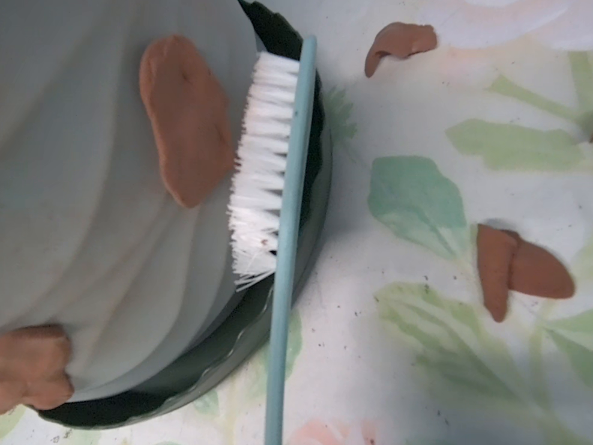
**Question:** distance from camera to pixel column 502, row 301? Use mm. Answer in JSON.
**Answer:** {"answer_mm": 138}

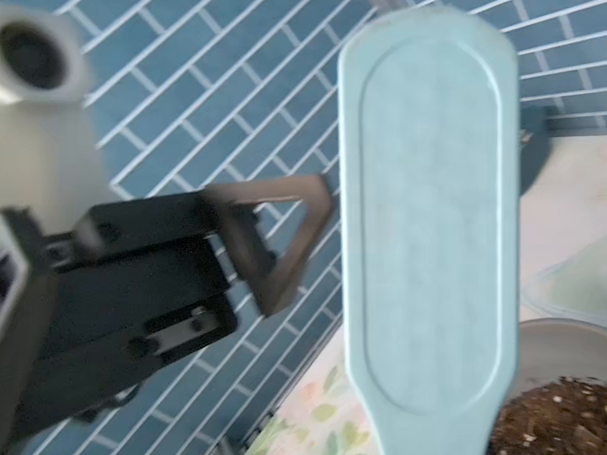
**Question:** distance from camera to pixel column 591, row 213? Use mm. Answer in JSON.
**Answer:** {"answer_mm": 488}

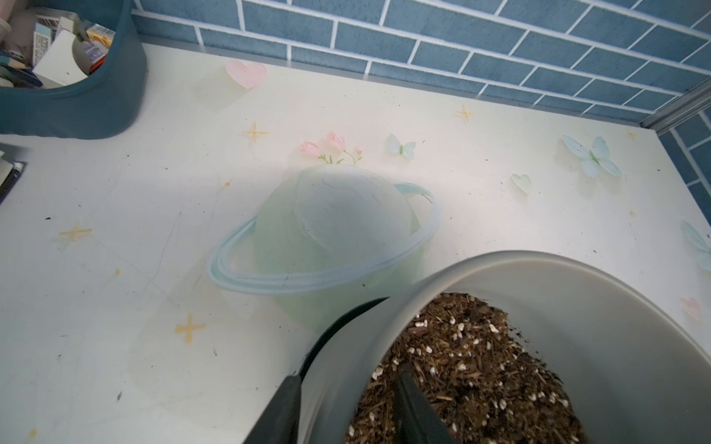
**Question:** distance from camera to pixel column 86, row 118? Use mm. Answer in JSON.
**Answer:** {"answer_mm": 238}

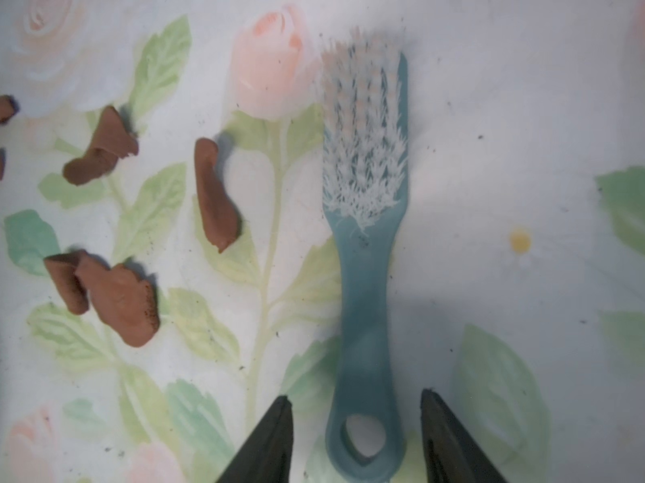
**Question:** distance from camera to pixel column 444, row 136? Use mm. Answer in JSON.
**Answer:** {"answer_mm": 106}

